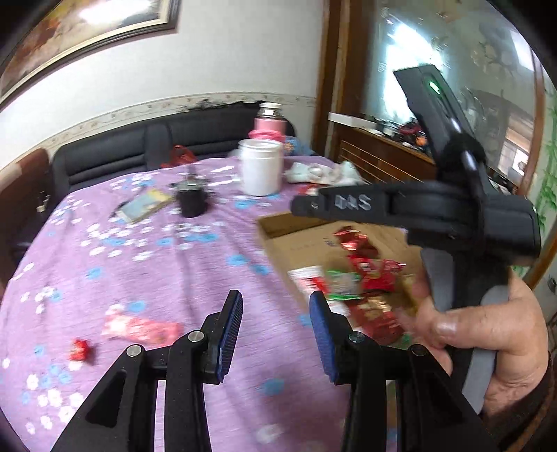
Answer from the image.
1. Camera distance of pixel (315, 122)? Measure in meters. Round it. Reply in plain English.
Measured from the camera, pixel (315, 122) is 1.45 meters away.
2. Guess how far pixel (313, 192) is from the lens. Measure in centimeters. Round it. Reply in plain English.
From where the picture was taken, pixel (313, 192) is about 43 centimeters away.
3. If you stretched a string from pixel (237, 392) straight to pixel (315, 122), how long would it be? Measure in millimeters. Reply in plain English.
Pixel (237, 392) and pixel (315, 122) are 1704 millimeters apart.
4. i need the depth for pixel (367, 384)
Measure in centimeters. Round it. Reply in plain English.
From the viewpoint of this photo, pixel (367, 384) is 5 centimeters away.
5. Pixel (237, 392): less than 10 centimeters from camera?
No
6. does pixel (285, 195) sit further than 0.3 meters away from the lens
Yes
